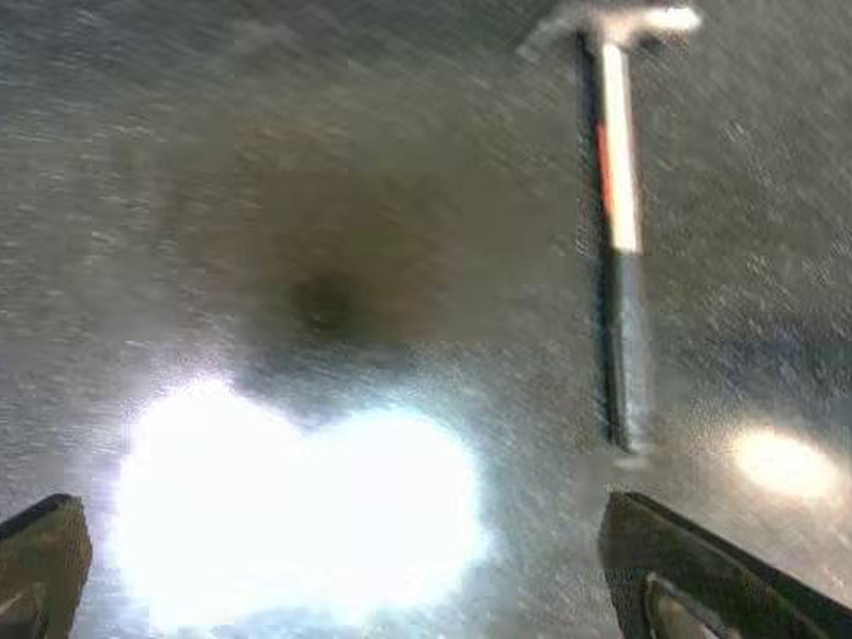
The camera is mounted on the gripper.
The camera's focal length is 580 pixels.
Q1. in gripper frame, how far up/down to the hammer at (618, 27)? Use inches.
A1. It's 2.7 inches up in the gripper's frame.

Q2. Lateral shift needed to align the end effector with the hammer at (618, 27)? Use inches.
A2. Around 4.3 inches to the right.

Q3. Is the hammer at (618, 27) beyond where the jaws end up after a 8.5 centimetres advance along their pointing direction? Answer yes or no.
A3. Yes

